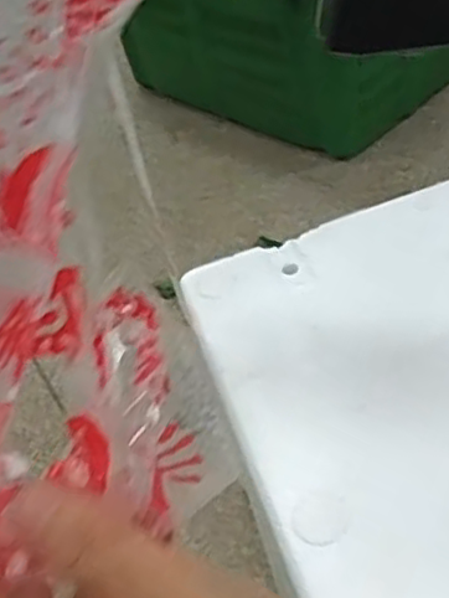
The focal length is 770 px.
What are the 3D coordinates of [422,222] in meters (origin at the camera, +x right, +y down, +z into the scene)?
(0.192, -0.074, 0.730)

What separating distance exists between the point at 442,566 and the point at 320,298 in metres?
0.26

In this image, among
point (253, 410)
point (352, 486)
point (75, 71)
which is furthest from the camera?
point (253, 410)

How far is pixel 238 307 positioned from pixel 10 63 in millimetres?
466

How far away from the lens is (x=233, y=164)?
1.36 metres

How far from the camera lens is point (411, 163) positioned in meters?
1.26

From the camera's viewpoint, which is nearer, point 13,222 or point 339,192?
point 13,222

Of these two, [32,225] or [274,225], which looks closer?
[32,225]

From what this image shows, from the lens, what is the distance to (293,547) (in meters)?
0.53

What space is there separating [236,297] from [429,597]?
0.31 meters

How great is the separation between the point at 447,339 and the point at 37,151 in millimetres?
459

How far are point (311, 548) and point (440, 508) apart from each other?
0.296 feet

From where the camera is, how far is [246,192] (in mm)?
1298

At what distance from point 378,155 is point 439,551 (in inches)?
35.52

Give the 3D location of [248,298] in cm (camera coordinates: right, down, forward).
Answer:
(2.2, -0.2, 70.3)

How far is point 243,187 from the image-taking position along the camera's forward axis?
1311mm

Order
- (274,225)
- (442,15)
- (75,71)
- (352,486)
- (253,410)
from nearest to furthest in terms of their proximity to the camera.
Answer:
(75,71)
(442,15)
(352,486)
(253,410)
(274,225)

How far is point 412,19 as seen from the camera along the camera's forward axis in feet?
0.94

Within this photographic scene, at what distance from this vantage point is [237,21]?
1.32m

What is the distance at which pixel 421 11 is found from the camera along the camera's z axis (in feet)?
0.94

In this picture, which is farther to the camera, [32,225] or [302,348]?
[302,348]

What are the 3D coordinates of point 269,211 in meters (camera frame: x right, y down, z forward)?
(0.074, -0.143, 1.246)

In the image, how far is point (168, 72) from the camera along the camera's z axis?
1506 millimetres
